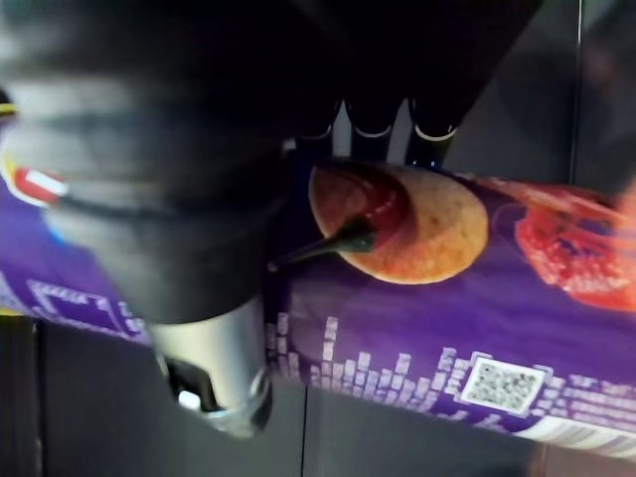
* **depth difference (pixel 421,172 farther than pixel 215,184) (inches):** 1.7
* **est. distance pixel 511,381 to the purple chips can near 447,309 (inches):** 1.0
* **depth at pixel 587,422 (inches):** 3.0
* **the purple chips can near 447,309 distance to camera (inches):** 3.0
